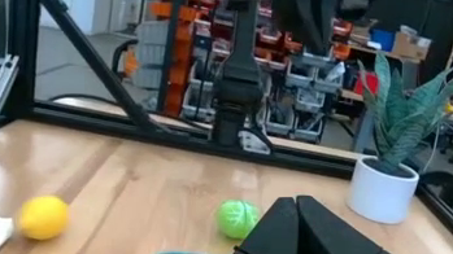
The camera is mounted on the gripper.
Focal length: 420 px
To sit in the horizontal centre of the image, should the yellow lemon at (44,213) move right or left? Answer: Right.
Relative position in the image: is the yellow lemon right or left of the green ball? Answer: Left.
Can you tell me whether the gripper should move up or down in the image to get closer to the green ball? Answer: Down.
